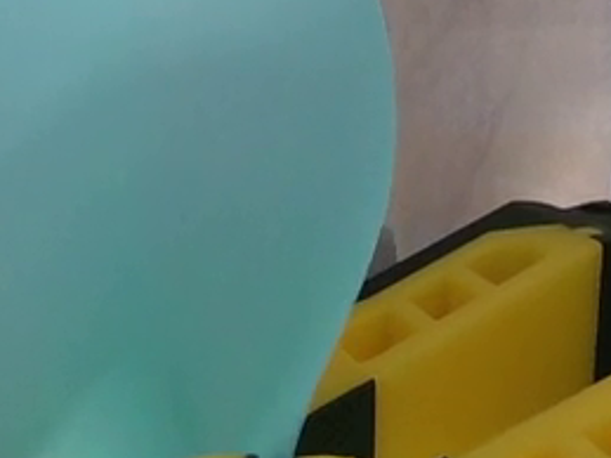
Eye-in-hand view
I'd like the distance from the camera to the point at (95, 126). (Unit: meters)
0.109 m.
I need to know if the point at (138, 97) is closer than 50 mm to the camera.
Nope.
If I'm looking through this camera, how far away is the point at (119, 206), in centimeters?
11.4 cm.
